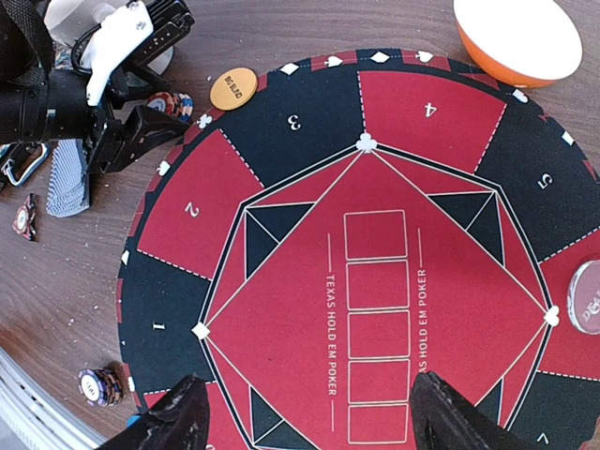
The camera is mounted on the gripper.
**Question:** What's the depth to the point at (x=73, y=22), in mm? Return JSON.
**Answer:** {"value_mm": 185}

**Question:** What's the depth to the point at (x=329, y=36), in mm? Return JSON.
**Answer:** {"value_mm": 273}

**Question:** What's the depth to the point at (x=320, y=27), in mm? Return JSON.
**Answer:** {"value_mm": 277}

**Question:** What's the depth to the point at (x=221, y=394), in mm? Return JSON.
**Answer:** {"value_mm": 234}

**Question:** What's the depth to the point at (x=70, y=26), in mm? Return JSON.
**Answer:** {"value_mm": 188}

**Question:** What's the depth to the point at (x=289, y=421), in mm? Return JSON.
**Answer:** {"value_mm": 220}

